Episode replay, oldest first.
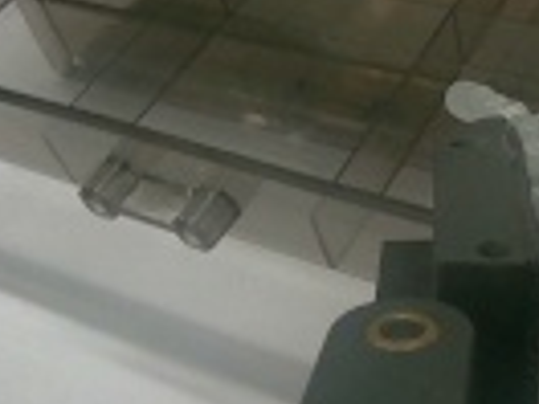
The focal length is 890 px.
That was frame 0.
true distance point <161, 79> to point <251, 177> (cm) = 10.0
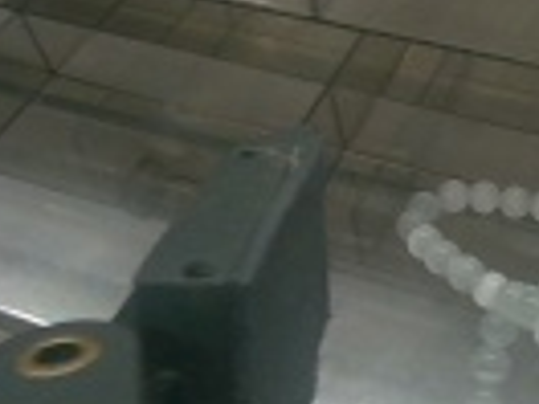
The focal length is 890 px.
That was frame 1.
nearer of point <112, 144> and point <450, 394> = point <450, 394>
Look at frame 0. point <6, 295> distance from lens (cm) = 25.7
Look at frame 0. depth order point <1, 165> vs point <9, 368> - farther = point <1, 165>
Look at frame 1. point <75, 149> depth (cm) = 21.1
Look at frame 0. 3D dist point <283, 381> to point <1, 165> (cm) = 12.9
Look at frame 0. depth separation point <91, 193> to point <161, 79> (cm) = 6.9
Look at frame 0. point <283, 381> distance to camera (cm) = 21.4
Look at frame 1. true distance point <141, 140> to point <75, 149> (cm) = 1.5
